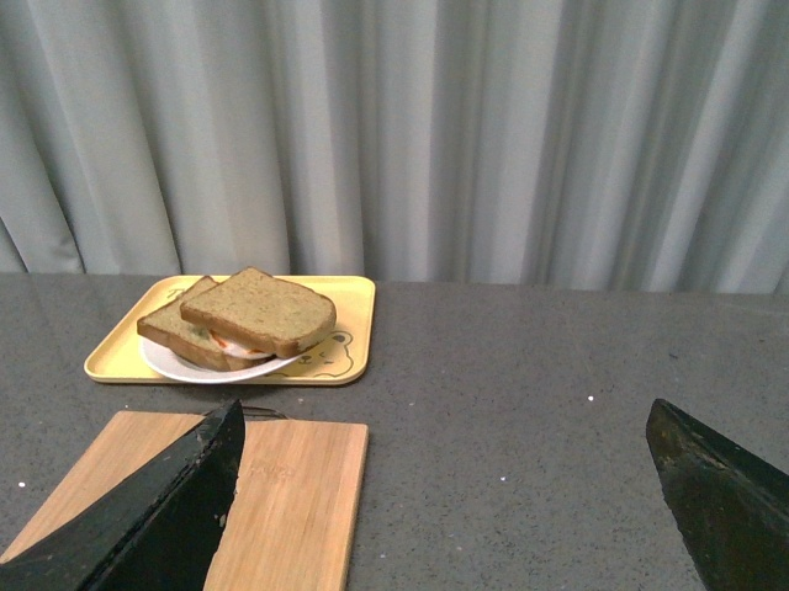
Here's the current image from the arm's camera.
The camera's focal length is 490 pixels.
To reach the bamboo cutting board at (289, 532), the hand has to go left.
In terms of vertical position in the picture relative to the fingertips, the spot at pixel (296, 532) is further down.
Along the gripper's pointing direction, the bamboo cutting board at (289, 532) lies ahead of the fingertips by 14.8cm.
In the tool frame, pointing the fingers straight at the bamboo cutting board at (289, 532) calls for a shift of 8.6cm to the left and 25.5cm down.
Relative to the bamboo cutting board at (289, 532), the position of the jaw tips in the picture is higher.
